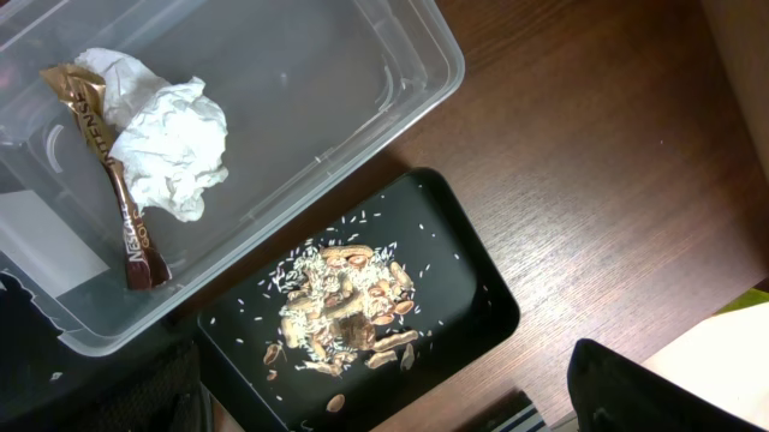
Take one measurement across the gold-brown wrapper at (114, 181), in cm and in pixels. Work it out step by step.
True span: about 17.1 cm
Endpoints: (67, 65), (157, 284)
Apparent span = sqrt((157 - 67)^2 + (284 - 65)^2) = 237 px
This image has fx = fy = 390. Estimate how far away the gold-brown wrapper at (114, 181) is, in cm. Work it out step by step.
Distance = focal length * true span / apparent span = 390 * 17.1 / 237 = 28.1 cm
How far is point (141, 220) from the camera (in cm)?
30.4
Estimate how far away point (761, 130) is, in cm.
41.8
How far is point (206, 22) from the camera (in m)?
0.32
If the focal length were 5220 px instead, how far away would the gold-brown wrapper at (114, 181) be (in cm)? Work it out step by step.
Distance = focal length * true span / apparent span = 5220 * 17.1 / 237 = 376.6 cm
